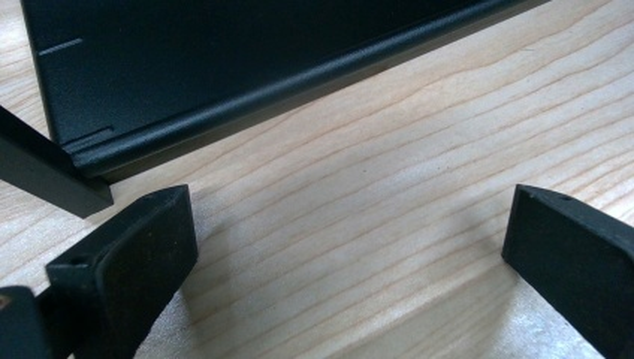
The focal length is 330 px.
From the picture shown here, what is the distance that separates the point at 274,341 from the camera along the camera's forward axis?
0.133 m

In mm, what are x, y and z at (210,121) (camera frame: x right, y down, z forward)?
(-51, -27, 153)

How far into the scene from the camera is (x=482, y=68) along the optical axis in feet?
0.611

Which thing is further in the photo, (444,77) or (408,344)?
(444,77)

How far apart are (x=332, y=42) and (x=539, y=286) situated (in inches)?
5.48

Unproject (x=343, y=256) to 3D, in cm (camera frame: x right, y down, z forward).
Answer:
(1.2, 3.4, 14.6)

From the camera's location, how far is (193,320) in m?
0.136

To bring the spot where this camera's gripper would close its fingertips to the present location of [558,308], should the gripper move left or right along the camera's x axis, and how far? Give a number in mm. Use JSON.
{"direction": "right", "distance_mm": 58}

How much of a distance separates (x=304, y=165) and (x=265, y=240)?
1.64 inches

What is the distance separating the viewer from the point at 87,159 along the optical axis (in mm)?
141

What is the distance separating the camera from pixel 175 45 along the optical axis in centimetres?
17.1

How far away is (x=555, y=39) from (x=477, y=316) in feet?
0.561

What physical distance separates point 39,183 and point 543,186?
219mm

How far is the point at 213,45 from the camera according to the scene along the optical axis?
0.560 feet

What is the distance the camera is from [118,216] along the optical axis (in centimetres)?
9.0

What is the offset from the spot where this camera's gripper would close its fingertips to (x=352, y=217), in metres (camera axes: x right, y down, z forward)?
(0.007, 0.010, 0.039)

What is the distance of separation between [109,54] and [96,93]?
25 millimetres

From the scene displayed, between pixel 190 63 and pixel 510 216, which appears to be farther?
pixel 190 63

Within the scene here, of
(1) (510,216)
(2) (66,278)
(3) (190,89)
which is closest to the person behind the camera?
(2) (66,278)

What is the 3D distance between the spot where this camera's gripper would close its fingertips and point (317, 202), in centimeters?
4.4

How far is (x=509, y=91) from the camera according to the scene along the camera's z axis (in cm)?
18.0

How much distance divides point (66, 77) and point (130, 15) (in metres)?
0.049

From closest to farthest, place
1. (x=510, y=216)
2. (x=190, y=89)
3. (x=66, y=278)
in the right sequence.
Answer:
(x=66, y=278) → (x=510, y=216) → (x=190, y=89)

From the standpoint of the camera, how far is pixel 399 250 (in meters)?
0.147

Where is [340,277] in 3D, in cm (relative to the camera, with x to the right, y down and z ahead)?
(1.0, 4.3, 14.3)

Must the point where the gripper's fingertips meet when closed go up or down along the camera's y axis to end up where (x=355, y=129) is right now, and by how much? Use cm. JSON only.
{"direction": "up", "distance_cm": 3.4}

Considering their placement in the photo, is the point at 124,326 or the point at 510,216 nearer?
the point at 124,326
